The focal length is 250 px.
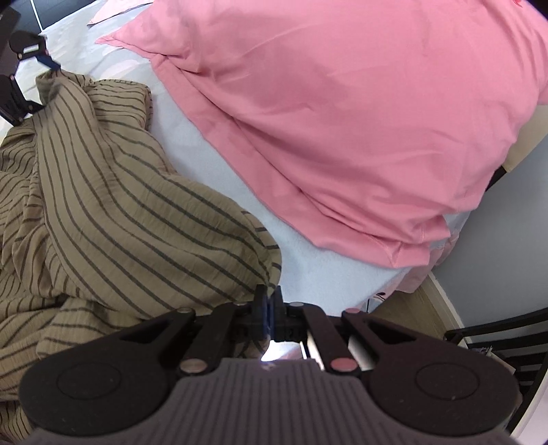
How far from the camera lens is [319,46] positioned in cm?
15.0

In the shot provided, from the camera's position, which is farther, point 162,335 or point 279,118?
point 279,118

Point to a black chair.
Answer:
(507, 339)

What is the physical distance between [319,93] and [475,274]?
0.566 m

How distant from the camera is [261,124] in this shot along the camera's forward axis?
0.193 meters

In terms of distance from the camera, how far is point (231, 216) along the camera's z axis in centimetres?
15.3

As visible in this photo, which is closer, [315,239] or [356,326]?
[356,326]

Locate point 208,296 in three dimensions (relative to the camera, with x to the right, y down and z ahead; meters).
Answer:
(-0.037, 0.037, 0.143)

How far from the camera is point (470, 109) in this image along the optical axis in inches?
4.51

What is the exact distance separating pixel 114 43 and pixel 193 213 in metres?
0.491

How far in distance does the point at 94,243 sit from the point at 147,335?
10.2 cm

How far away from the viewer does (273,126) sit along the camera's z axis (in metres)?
0.187

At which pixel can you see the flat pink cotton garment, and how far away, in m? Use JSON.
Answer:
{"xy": [342, 113], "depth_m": 0.154}

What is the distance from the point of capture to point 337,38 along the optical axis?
141mm

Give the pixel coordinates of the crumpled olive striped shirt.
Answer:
(102, 212)

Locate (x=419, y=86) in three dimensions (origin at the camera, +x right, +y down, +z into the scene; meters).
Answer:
(0.093, -0.092, 0.124)

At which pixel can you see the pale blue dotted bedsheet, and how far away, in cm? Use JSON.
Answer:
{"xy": [191, 143], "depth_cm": 22.2}

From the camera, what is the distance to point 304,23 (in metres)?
0.151

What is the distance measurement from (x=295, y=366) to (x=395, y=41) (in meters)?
0.189

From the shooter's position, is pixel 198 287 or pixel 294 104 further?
pixel 294 104

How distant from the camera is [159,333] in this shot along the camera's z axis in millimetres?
74
